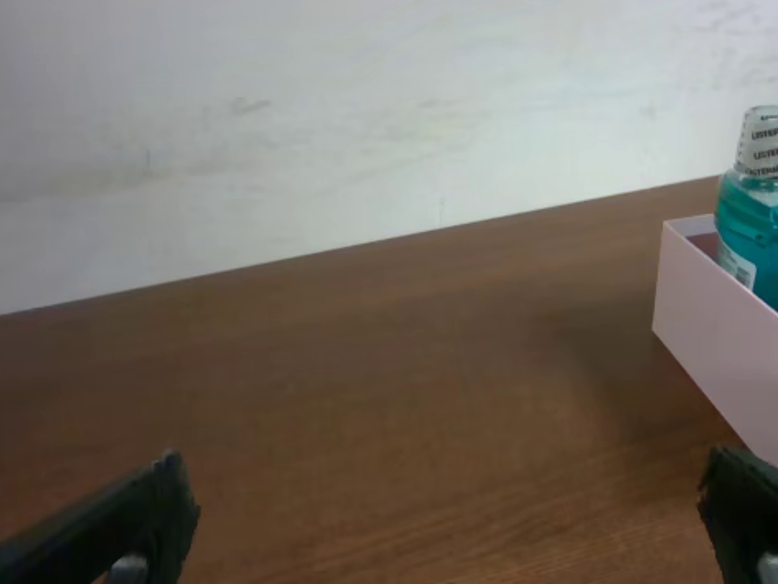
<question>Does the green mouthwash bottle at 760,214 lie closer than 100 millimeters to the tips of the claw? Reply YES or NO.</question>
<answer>NO</answer>
